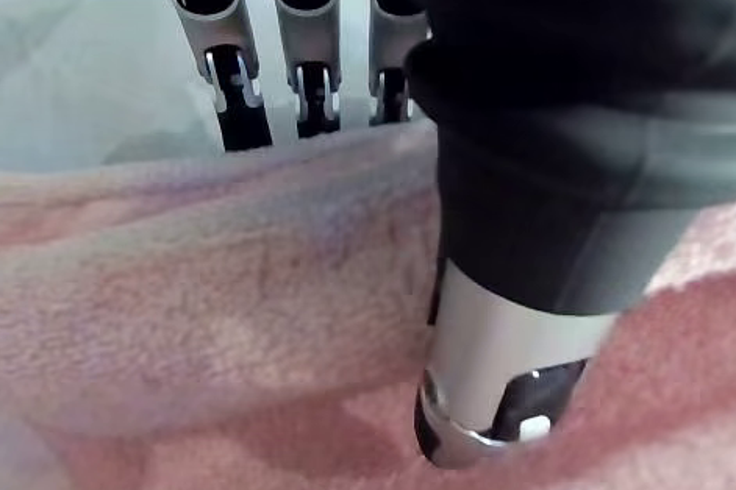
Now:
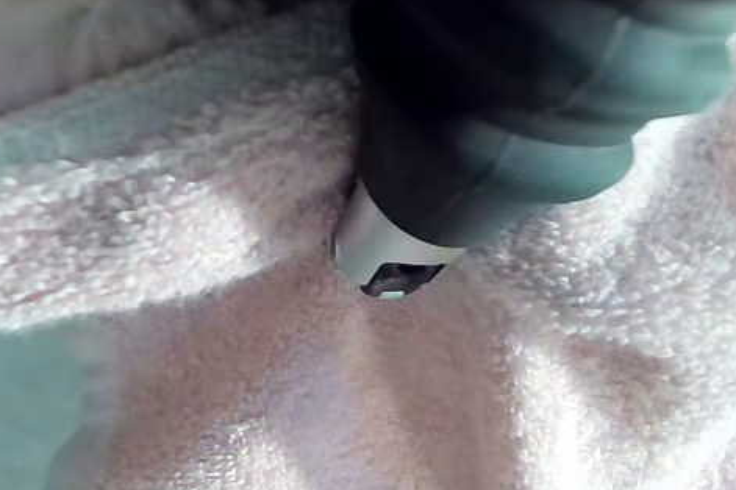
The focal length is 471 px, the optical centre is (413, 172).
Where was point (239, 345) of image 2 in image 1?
out of view
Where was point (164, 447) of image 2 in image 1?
out of view
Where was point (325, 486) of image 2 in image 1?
out of view
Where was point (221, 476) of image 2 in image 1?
out of view
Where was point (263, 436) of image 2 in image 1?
out of view
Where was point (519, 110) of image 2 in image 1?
on the gripper
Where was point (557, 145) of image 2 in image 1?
moved
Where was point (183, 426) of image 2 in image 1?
out of view
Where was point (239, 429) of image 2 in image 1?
out of view
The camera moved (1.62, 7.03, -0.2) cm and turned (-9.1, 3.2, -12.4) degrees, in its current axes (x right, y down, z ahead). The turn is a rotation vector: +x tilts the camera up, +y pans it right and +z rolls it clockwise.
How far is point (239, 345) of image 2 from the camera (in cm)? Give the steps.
In image 1: out of view, so can't triangulate
Depth by eye ≈ 11.3 cm
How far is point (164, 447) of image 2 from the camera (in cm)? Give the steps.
In image 1: out of view, so can't triangulate
Depth by eye ≈ 10.9 cm
